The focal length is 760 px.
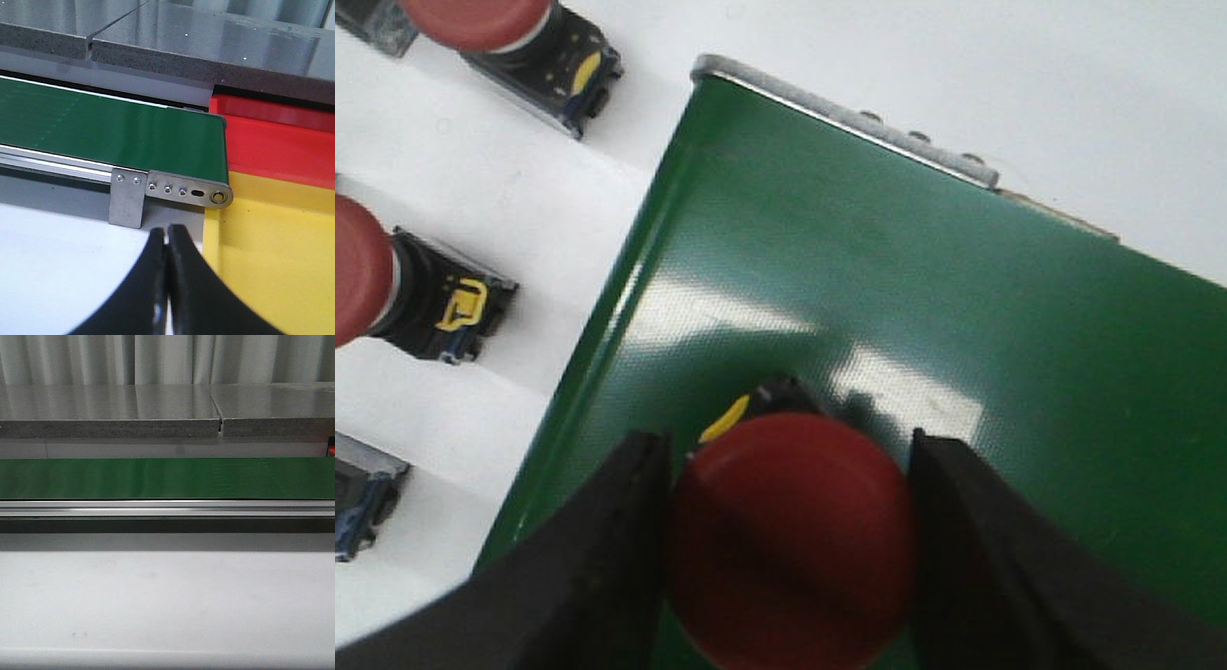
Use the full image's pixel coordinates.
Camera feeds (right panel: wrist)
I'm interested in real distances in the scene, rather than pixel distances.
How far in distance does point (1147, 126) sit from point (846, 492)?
20.3 cm

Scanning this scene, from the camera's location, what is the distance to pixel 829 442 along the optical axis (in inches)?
4.45

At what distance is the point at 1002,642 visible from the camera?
8.3cm

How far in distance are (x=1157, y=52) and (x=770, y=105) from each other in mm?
153

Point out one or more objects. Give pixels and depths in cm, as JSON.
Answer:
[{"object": "green belt", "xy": [1028, 362], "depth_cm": 17.9}, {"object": "red button", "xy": [791, 558], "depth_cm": 11.0}]

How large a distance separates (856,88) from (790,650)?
0.194 metres

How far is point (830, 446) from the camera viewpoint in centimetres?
11.2

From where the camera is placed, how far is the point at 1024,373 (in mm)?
179

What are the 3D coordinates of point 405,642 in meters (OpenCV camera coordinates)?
(-0.031, 0.026, 0.066)

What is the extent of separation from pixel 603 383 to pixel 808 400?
0.053 meters

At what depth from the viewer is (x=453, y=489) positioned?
0.814 ft

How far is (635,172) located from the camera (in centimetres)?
25.3

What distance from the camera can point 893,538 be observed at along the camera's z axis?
0.364 feet

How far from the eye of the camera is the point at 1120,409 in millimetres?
178

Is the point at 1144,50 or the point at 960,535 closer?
the point at 960,535

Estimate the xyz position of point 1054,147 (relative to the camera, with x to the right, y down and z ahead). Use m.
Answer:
(0.091, -0.062, 0.253)

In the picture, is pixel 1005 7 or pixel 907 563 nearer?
pixel 907 563

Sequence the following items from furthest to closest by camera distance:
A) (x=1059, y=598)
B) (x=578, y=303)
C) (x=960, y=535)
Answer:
(x=578, y=303) > (x=960, y=535) > (x=1059, y=598)
